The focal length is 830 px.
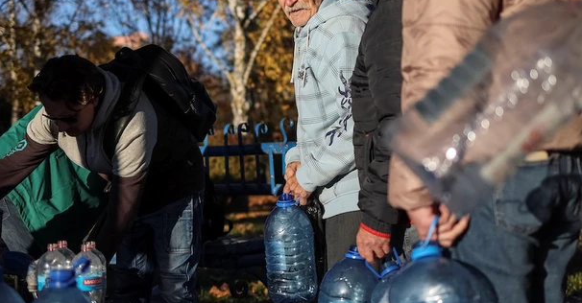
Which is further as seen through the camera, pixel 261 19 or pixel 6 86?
pixel 261 19

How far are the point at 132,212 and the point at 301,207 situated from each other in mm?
973

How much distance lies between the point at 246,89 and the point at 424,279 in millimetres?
20135

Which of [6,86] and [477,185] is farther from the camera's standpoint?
[6,86]

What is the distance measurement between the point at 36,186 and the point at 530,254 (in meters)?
2.98

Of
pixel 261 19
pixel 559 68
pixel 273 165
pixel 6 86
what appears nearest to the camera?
pixel 559 68

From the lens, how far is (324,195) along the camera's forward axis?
388cm

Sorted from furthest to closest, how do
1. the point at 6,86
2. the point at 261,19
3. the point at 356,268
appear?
the point at 261,19 > the point at 6,86 > the point at 356,268

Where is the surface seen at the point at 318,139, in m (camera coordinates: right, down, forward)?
(0.13, -0.05, 3.82)

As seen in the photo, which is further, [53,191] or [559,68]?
[53,191]

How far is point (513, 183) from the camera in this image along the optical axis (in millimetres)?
2223

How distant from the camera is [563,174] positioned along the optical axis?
224 centimetres

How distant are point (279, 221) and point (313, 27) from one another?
1.27 m

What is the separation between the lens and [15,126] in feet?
15.2

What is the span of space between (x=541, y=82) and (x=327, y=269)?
7.86 feet

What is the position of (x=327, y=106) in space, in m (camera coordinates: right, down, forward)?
(0.17, -0.20, 3.78)

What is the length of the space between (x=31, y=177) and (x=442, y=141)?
307 cm

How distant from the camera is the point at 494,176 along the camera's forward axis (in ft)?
6.33

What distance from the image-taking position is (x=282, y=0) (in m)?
4.39

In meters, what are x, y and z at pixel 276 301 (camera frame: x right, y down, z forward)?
(-0.08, 0.83, 4.58)

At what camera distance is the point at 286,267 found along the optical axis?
4.70 m

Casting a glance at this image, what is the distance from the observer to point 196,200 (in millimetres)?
4387

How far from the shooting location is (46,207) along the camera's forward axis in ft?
14.8
